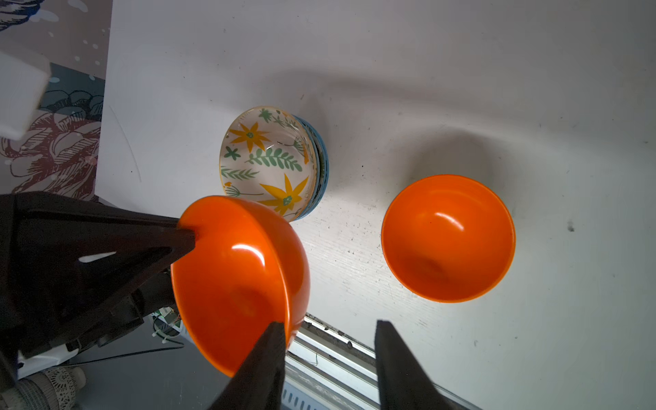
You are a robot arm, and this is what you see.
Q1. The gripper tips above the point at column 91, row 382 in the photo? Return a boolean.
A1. True

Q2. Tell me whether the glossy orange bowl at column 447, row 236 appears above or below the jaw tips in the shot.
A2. Above

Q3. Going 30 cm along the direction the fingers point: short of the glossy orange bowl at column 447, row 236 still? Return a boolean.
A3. False

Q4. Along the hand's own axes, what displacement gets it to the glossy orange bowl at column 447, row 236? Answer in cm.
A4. Right 13.1 cm / down 5.8 cm / forward 15.2 cm

